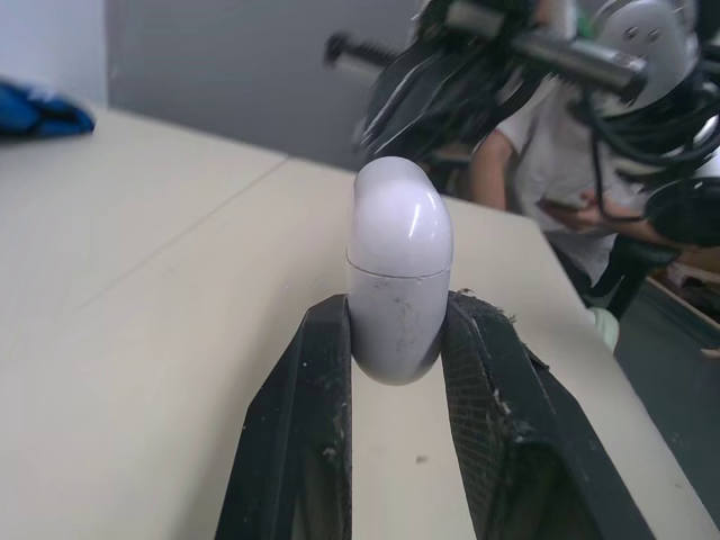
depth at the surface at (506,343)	0.072 metres.
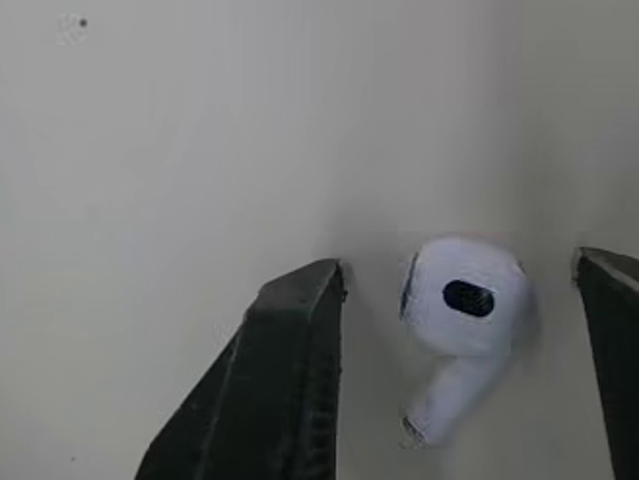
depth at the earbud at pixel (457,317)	0.099 metres.
